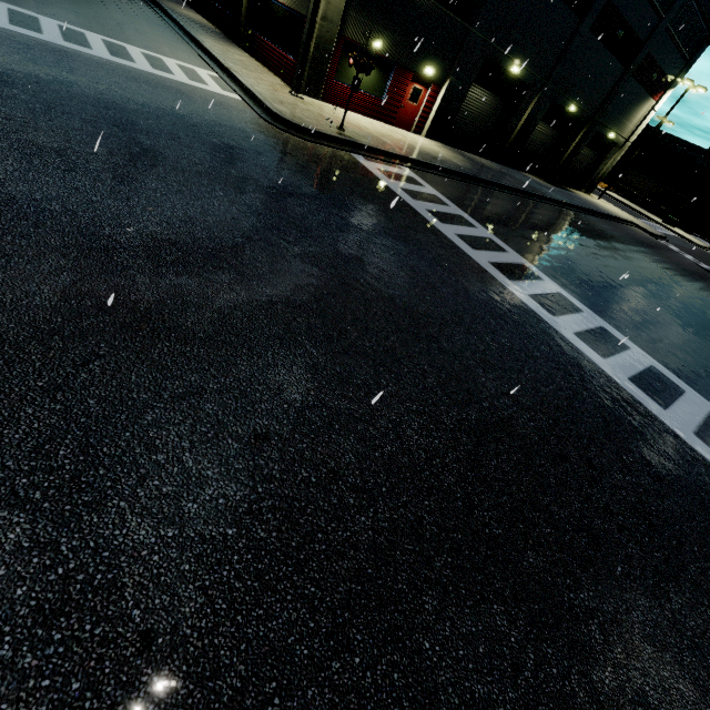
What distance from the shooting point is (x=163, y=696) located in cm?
197

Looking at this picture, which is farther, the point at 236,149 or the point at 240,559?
the point at 236,149

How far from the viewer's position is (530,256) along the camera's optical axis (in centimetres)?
1148

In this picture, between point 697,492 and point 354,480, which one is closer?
point 354,480

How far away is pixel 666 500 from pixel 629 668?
279 centimetres

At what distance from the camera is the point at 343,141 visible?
12.4 m

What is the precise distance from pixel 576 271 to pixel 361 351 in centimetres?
1112

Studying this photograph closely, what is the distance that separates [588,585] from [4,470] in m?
5.03

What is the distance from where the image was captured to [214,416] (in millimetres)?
3299

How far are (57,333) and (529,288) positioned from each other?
9.48 m

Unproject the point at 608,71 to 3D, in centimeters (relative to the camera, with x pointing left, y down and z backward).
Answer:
(-1755, -1962, -2458)

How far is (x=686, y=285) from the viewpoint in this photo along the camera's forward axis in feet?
62.5

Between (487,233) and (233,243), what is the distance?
8.93 m

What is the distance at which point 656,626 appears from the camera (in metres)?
3.45

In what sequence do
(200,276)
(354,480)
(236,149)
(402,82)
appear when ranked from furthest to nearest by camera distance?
1. (402,82)
2. (236,149)
3. (200,276)
4. (354,480)

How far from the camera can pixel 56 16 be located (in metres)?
10.9

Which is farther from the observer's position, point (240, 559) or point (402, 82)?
point (402, 82)

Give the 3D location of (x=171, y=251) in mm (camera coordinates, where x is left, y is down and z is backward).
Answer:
(2485, -1404, -4805)

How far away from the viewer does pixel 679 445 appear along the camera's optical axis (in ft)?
20.4

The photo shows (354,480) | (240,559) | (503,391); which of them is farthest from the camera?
(503,391)

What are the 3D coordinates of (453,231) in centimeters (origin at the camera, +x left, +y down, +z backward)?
(-285, -359, -1030)

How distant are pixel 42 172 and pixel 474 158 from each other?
2307 cm

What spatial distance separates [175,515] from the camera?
2.62m
